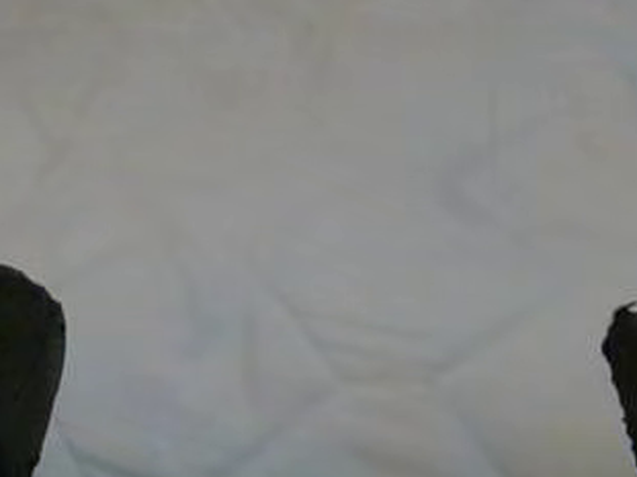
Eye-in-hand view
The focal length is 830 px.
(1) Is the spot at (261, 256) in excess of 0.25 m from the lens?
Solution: yep
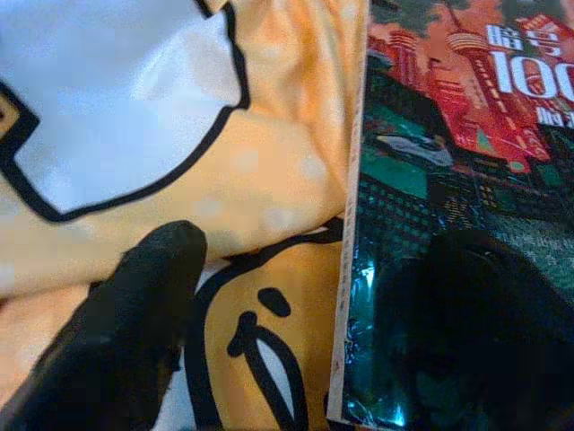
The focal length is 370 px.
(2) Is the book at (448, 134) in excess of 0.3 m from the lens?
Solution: nope
